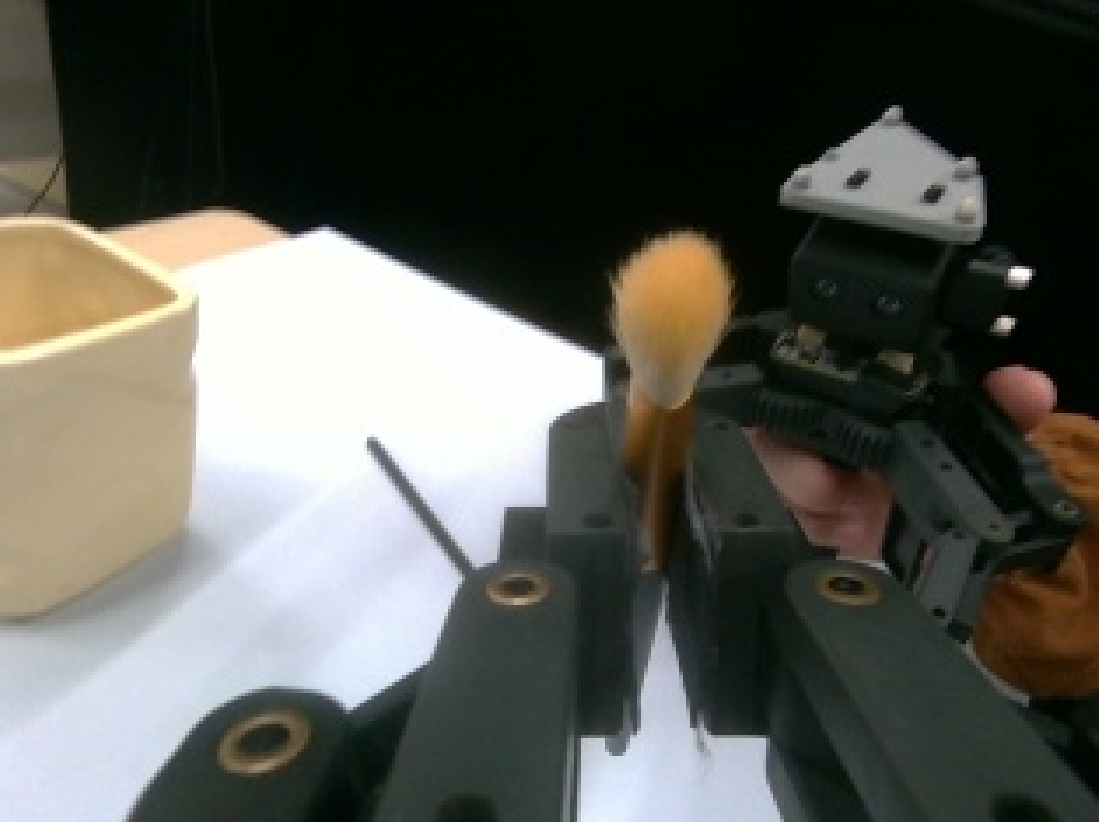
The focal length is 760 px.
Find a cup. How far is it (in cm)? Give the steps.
Position in the image: (57, 309)
Edges: (10, 222), (10, 613)
Size in pixels = 613 - 222 = 391 px
Actual size: about 13.5 cm
Depth = focal length * actual size / size in pixels = 760 * 13.5 / 391 = 26.2 cm
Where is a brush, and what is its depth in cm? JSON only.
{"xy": [673, 285], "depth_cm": 7.6}
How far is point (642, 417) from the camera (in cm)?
8.8
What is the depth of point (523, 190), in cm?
104.7
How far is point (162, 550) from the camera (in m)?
0.30
